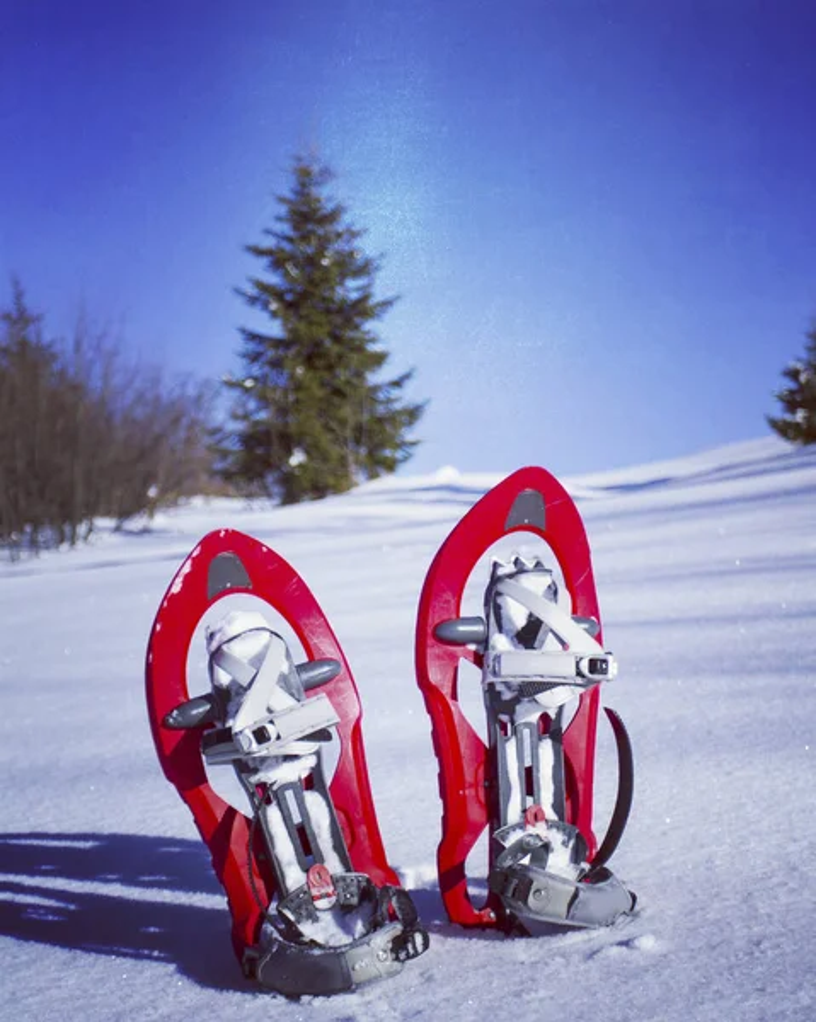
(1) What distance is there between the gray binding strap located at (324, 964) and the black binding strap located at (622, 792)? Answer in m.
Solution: 0.40
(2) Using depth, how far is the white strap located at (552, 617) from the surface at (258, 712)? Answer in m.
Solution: 0.35
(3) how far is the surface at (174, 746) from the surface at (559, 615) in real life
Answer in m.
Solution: 0.46
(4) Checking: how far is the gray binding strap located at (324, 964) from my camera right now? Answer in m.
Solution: 1.42
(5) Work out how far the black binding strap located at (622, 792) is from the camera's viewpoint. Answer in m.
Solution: 1.59
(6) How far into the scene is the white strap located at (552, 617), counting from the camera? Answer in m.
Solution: 1.55
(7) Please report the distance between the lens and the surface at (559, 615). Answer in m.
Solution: 1.55
